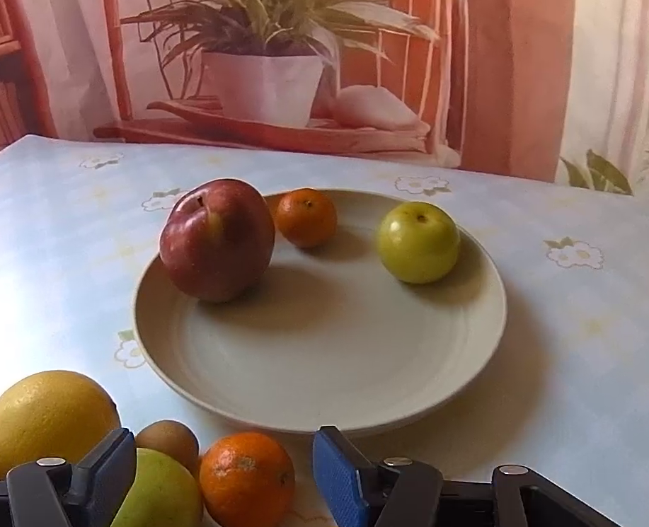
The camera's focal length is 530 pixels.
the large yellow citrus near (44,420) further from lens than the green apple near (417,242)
no
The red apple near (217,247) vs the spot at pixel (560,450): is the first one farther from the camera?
yes
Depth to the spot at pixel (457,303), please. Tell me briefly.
29.1 centimetres, roughly.
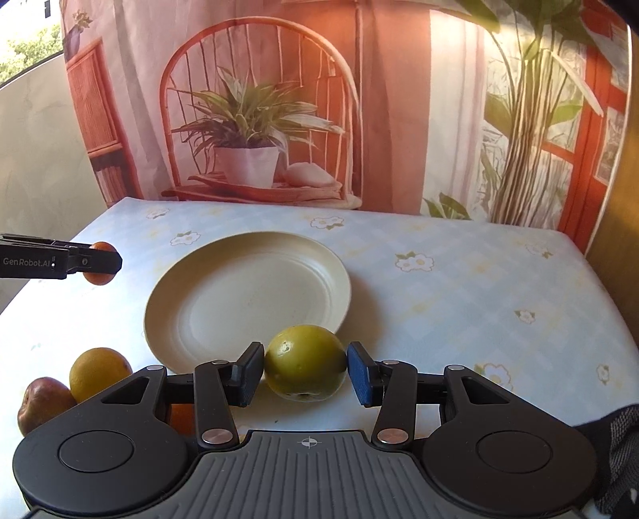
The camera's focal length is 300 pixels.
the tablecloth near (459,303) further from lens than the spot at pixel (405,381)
yes
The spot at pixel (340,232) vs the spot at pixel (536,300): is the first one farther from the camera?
yes
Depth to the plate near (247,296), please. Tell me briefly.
29.6 centimetres, roughly.
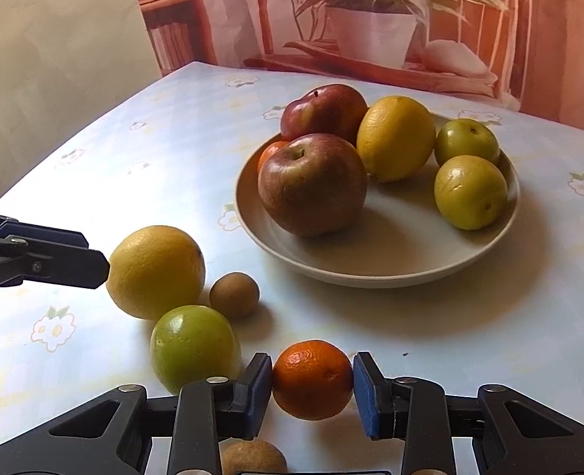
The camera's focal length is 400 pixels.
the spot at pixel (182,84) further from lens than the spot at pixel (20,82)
no
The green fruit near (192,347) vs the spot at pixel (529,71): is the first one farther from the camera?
no
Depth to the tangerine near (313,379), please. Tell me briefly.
13.1 centimetres, roughly.
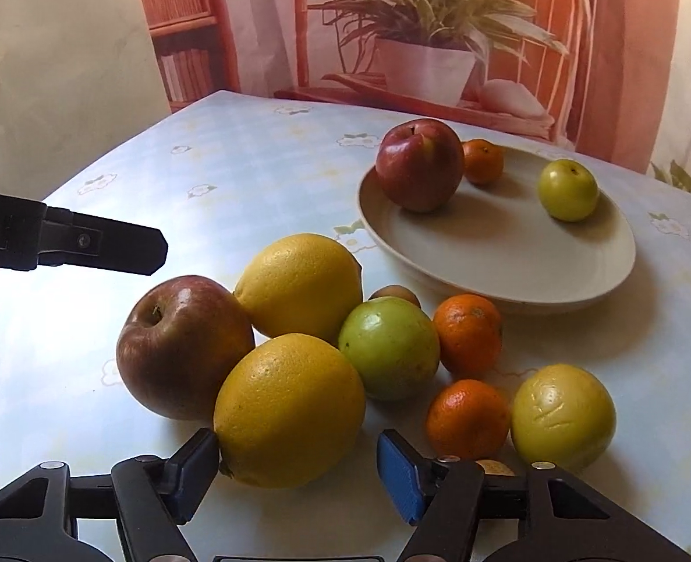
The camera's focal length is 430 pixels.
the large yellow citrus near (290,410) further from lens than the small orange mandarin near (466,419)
no
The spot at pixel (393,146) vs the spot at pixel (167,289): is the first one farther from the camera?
yes
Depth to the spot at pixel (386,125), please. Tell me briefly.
45.3 centimetres, roughly.
